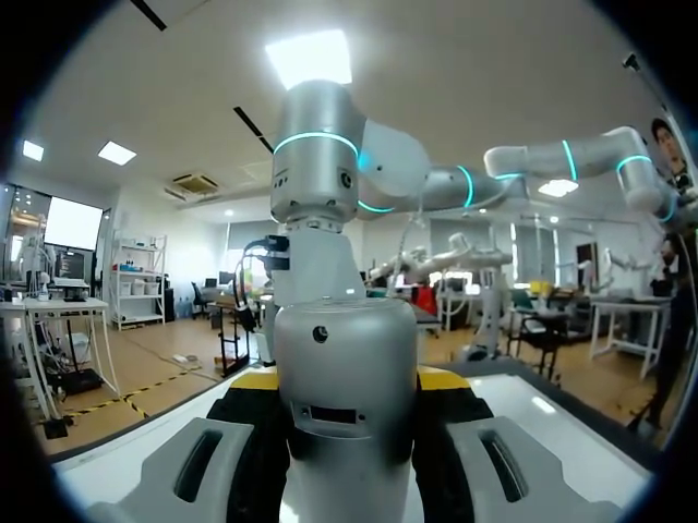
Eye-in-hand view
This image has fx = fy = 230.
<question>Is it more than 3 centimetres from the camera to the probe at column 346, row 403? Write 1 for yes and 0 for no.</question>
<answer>1</answer>
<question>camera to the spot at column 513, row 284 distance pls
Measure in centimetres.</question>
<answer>409.8 centimetres</answer>
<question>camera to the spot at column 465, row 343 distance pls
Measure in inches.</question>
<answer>123.4 inches</answer>
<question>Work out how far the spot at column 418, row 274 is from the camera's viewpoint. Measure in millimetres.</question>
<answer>1465 millimetres</answer>
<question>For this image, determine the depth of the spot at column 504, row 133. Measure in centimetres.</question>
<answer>188.8 centimetres</answer>
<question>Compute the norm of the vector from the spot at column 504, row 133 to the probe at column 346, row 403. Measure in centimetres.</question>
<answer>297.6 centimetres</answer>
